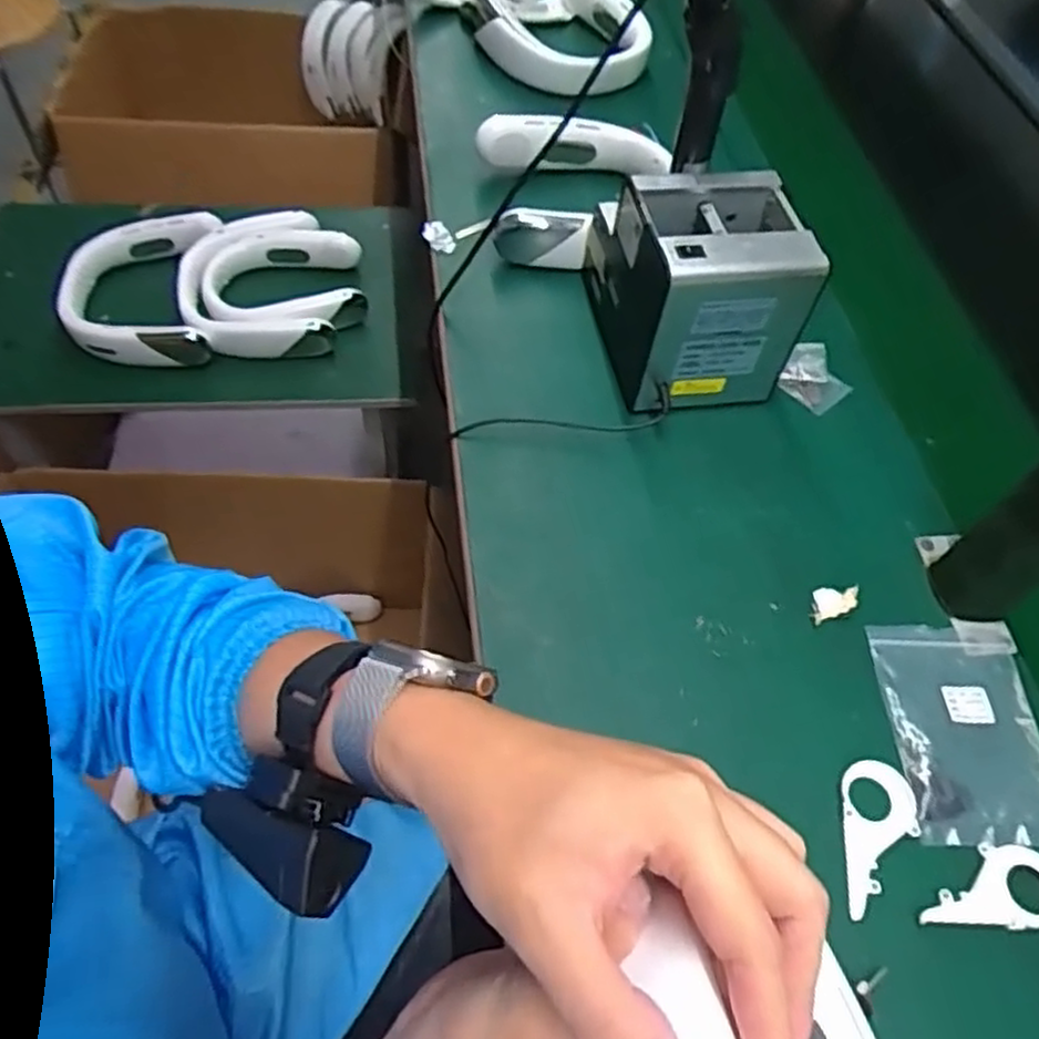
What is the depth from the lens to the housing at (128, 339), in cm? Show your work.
Opposite edges: (65, 331), (220, 220)
True span parallel to the image plane ≈ 25.1 cm
Span in the image = √((220 - 65)² + (331 - 220)²) = 191 px
Focal length ≈ 790 px
Depth = focal length · true span / span in the image = 790 · 25.1 / 191 = 103.8 cm
